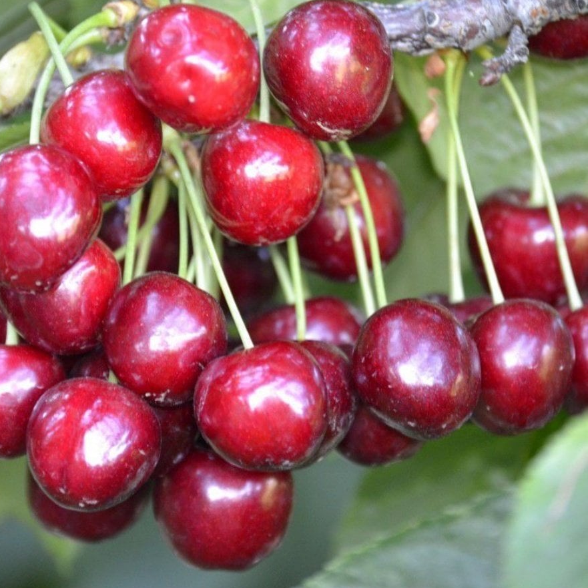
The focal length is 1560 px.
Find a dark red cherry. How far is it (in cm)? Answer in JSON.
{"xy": [31, 216], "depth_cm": 24.1}
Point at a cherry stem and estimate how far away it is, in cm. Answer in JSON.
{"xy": [464, 173], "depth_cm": 28.1}
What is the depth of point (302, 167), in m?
0.260
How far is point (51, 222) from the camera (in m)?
0.241
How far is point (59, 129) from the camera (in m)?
0.253
